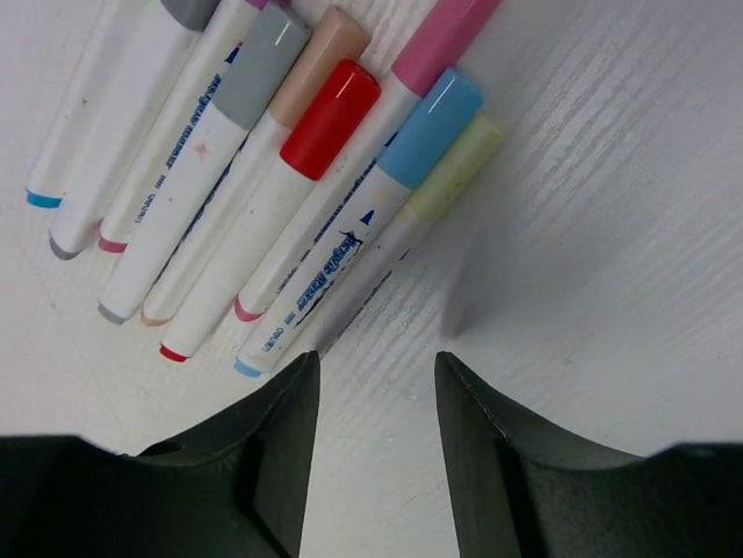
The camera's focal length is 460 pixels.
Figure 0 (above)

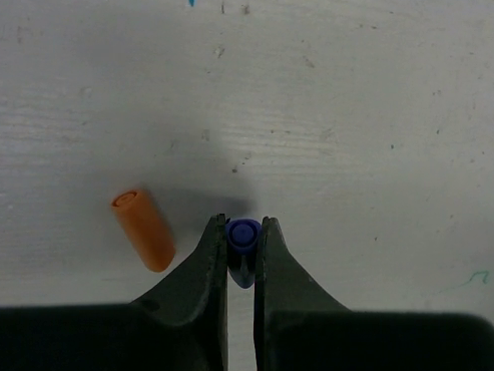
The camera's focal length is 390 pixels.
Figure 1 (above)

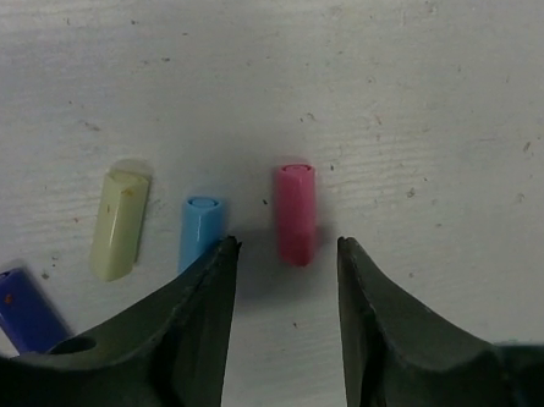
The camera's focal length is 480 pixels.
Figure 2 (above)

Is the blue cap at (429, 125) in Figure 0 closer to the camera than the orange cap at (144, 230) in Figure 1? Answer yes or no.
Yes.
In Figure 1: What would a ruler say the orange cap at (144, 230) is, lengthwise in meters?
Roughly 0.033 m.
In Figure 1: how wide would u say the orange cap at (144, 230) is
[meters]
Roughly 0.015 m.
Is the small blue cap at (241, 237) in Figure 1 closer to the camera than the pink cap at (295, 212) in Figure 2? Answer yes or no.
Yes.
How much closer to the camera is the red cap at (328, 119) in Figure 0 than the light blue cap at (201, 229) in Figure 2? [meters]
0.022 m.
